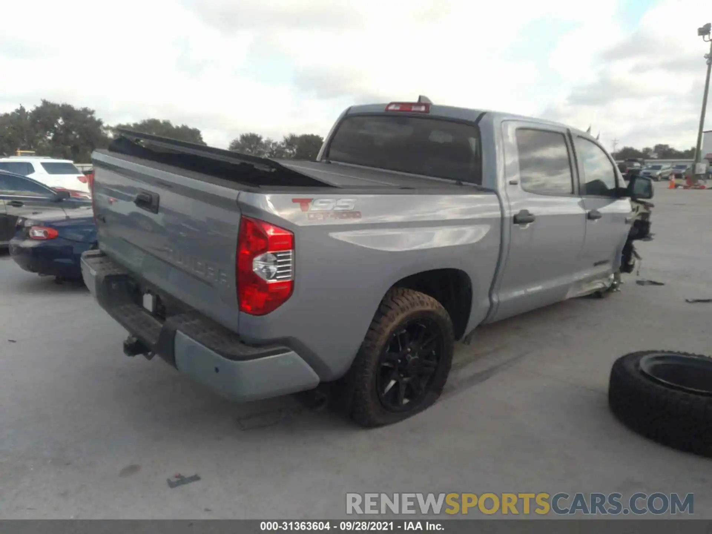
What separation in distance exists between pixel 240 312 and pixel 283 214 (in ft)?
1.61

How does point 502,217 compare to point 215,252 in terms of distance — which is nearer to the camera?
point 215,252

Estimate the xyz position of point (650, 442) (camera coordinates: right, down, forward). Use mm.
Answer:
(1680, 1002, 3293)

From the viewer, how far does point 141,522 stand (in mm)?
2508

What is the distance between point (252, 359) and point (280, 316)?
23 centimetres

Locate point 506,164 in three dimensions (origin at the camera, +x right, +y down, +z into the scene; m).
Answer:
(1.03, -0.70, 3.95)

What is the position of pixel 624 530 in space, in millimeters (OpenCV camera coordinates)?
(1193, 1173, 2564)

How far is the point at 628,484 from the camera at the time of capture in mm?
2891

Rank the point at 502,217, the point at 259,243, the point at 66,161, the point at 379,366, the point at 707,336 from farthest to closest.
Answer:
the point at 66,161 > the point at 707,336 > the point at 502,217 > the point at 379,366 > the point at 259,243

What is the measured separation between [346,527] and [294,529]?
23 centimetres

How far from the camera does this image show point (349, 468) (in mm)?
2965

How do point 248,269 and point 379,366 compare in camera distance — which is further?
point 379,366

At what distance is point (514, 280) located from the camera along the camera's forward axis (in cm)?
411

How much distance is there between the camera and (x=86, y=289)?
6559 mm

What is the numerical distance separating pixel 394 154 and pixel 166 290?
7.13 ft

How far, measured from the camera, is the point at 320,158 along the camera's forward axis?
17.2ft

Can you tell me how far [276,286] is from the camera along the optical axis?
101 inches

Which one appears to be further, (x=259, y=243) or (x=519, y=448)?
(x=519, y=448)

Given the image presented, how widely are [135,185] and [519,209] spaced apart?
2.47 metres

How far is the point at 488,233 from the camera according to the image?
145 inches

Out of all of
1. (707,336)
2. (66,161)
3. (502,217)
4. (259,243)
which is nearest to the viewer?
(259,243)

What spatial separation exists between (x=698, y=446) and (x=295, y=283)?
2364 mm

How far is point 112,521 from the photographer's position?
251 centimetres
